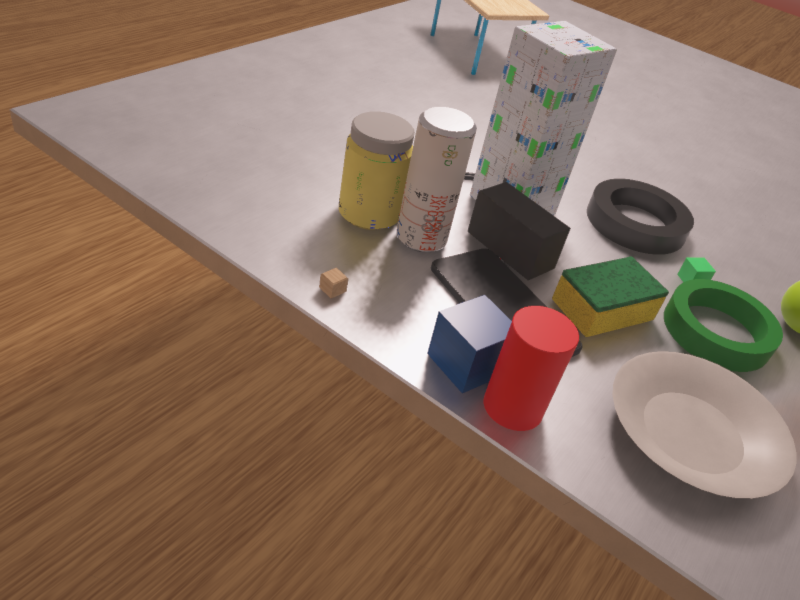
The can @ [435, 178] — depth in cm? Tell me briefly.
Approximately 63.5 cm.
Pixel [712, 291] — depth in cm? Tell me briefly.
Around 69.1 cm.
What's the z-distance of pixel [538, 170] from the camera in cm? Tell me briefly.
71.3 cm from the camera.
